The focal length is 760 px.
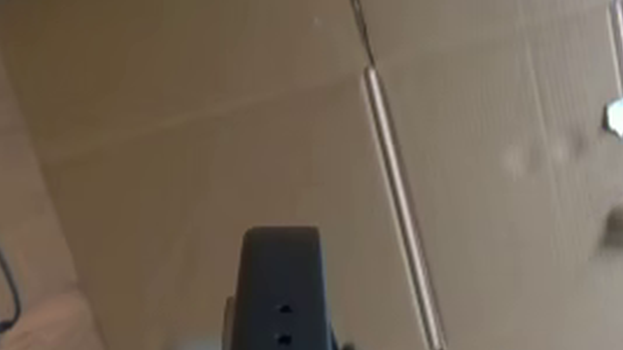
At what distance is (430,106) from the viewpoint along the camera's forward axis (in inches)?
37.45

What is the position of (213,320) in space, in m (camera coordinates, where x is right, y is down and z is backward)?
(-0.132, 0.196, -1.000)

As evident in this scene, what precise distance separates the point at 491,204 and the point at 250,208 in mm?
305

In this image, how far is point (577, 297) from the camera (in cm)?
98.1

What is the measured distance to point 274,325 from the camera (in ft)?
0.31

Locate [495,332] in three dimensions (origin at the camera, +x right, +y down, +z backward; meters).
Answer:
(0.243, 0.208, -0.989)

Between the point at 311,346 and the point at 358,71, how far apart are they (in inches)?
34.27

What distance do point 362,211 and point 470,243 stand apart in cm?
14.4

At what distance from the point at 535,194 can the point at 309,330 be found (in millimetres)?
914

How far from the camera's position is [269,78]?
0.95 metres

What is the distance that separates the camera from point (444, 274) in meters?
0.98

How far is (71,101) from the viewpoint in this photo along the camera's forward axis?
964 millimetres

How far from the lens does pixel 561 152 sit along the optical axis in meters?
0.96

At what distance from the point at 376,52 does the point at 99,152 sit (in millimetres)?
370

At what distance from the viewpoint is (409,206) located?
96.9cm

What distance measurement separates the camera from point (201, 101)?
959 mm

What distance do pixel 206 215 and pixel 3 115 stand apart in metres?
0.27

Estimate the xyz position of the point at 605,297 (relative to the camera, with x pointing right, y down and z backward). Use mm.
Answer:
(381, 159, -980)
